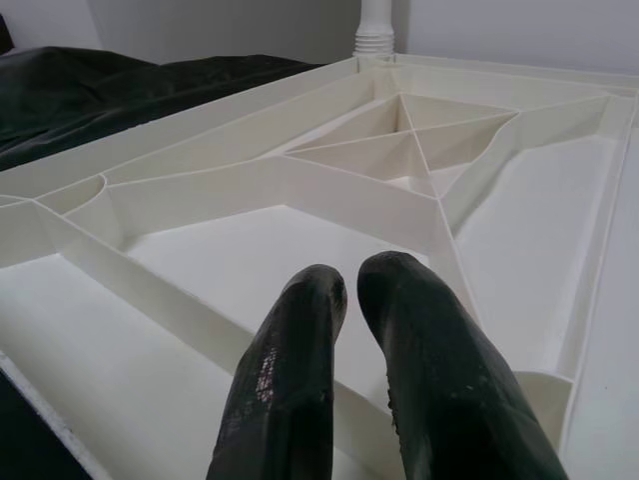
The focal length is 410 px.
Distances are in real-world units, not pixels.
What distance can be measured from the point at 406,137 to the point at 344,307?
20.4cm

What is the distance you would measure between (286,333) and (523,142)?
0.305 metres

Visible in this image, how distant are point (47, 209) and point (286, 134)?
0.616ft

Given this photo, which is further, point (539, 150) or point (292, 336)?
point (539, 150)

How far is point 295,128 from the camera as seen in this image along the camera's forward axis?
33.8 centimetres

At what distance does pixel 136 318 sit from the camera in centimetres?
16.3

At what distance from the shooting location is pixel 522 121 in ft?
0.997

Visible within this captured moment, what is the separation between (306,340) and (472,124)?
0.262 meters

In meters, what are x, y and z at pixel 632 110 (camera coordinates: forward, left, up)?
(0.312, -0.243, 0.096)

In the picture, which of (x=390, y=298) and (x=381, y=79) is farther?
(x=381, y=79)

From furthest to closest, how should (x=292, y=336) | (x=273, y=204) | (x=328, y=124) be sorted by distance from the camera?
1. (x=328, y=124)
2. (x=273, y=204)
3. (x=292, y=336)

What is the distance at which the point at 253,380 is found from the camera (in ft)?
0.209

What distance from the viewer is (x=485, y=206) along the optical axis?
0.236 meters

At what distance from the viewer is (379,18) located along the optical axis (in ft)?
1.636

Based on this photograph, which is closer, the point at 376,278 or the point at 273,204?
the point at 376,278

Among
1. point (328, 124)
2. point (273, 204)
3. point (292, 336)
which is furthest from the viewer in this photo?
point (328, 124)

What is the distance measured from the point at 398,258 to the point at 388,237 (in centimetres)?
11.8

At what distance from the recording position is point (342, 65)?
1.493 feet

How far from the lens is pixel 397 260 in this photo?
9.0 cm

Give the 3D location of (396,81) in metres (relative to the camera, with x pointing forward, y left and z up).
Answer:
(0.450, -0.087, 0.171)

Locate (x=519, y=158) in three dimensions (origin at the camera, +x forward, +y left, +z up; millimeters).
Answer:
(301, -150, 57)

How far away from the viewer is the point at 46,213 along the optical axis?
0.617 ft

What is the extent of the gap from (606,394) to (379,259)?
8.6 centimetres
